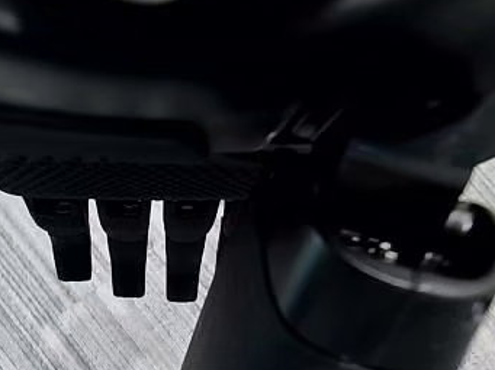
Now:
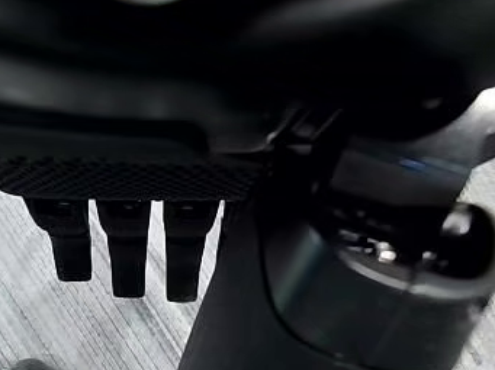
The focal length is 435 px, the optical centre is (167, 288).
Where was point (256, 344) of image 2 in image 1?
on the gripper
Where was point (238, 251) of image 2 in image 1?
on the gripper
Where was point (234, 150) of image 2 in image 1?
on the gripper
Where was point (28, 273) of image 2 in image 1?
out of view
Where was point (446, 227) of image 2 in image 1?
on the gripper
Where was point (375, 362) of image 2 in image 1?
on the gripper
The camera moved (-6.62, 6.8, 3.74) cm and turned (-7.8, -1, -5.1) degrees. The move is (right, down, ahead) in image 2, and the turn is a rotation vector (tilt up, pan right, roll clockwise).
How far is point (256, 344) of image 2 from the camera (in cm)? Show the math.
Same point in image 1: it moves with the camera, so can't triangulate
Depth ≈ 6.3 cm
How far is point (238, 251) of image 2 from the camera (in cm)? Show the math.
Same point in image 1: it moves with the camera, so can't triangulate
Depth ≈ 6.6 cm
